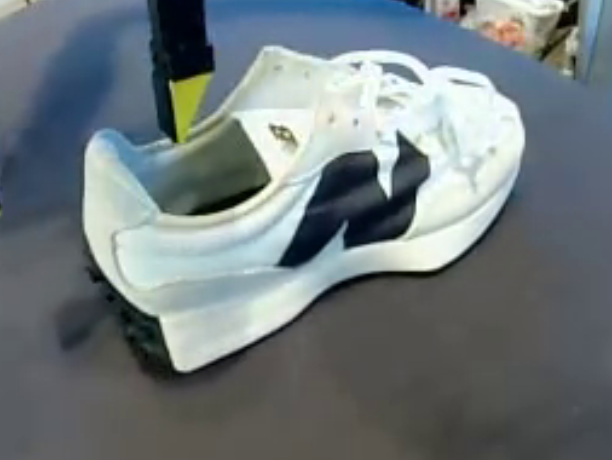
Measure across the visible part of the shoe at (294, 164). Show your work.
Physical size ≈ 12.6 cm
Endpoints: (254, 67), (343, 281)
Size in pixels = √((343 − 254)² + (281 − 67)²) = 232 px
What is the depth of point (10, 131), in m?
0.476
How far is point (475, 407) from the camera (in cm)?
23.8
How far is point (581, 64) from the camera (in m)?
0.712
